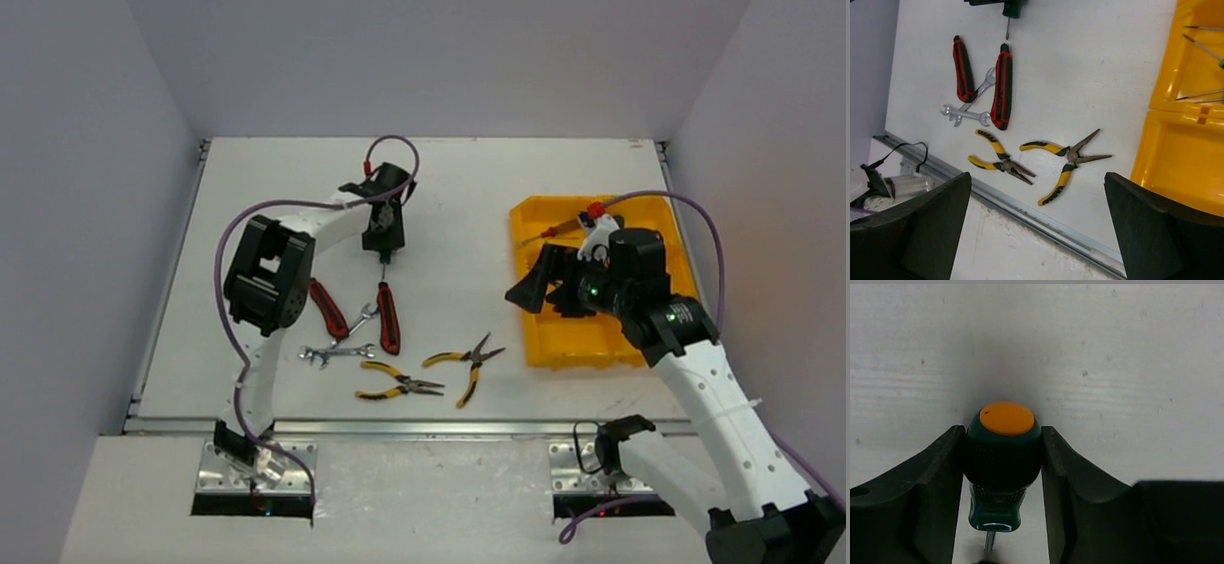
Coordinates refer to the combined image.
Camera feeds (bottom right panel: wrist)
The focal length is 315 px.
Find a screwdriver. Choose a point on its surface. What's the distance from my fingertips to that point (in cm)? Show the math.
Where the fingertips would meet: pixel (1001, 433), depth ≈ 14.9 cm
Screwdriver: pixel (1000, 456), depth ≈ 11.9 cm
Forward = object depth - fingertip depth = 11.9 - 14.9 = -3.0 cm
Right of the fingertips ≈ 0.1 cm
Down from the fingertips ≈ 0.6 cm
Straight-line distance = sqrt(forward^2 + right^2 + down^2) = sqrt((-3.0)^2 + 0.1^2 + 0.6^2) = 3.1 cm
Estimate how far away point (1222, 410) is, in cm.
16.0
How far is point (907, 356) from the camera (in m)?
0.142
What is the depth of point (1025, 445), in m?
0.120
